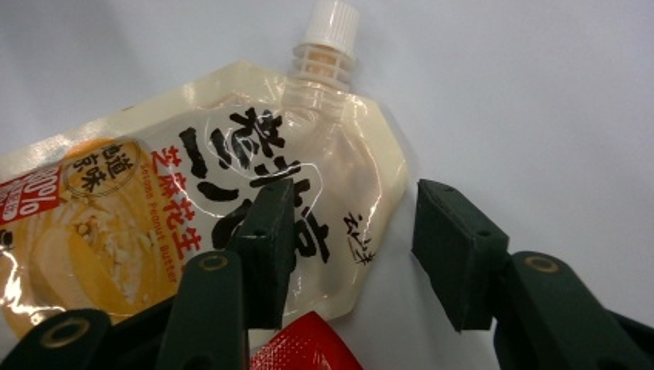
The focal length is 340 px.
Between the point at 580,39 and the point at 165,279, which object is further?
the point at 580,39

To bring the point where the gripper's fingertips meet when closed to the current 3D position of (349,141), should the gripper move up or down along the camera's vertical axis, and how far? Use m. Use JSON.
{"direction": "up", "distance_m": 0.021}

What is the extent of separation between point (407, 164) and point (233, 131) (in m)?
0.062

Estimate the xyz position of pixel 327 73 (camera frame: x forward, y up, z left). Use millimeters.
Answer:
(109, 36, 0)

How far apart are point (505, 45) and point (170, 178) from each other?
130 mm

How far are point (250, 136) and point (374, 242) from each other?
54 mm

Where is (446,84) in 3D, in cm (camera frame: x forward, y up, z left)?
(12.4, 3.7, -4.5)

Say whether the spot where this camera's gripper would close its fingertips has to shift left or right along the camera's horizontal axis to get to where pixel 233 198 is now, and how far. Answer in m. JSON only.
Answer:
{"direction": "left", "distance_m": 0.038}

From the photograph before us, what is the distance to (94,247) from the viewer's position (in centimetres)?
9.9

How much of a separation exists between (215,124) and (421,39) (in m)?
0.085

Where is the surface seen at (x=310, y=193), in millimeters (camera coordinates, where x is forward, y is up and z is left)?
(110, -3, 5)

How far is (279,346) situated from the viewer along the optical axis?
0.093 m

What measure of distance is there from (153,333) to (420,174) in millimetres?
90

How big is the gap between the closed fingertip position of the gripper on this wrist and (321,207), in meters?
0.011

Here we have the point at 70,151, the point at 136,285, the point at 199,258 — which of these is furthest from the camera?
the point at 70,151

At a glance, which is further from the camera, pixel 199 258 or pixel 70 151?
pixel 70 151

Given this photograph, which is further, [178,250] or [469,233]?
[178,250]

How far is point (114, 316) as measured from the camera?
3.72 inches

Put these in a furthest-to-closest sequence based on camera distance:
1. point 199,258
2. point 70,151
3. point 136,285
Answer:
point 70,151 → point 136,285 → point 199,258

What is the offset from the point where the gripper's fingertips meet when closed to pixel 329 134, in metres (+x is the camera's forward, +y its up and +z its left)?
(0.000, 0.023, 0.008)

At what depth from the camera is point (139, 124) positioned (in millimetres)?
121

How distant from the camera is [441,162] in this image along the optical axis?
11.7 cm

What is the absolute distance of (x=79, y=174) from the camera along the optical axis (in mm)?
108

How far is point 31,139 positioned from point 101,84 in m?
0.034

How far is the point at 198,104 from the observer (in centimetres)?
12.1

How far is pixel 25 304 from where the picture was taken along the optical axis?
9.4cm

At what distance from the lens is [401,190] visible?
0.110 meters
